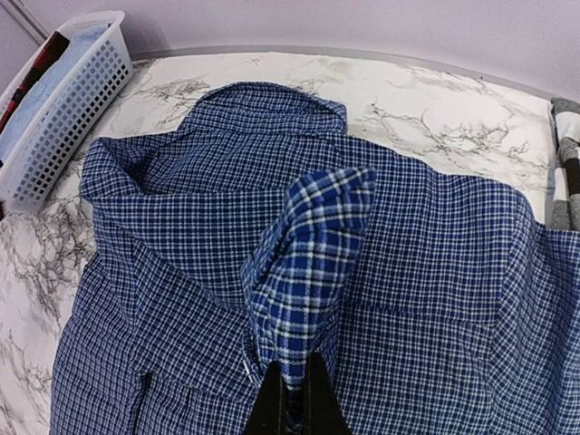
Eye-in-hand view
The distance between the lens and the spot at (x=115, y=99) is 16.6 inches.
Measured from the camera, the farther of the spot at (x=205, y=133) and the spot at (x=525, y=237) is the spot at (x=205, y=133).
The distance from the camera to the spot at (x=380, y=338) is 8.4 inches.
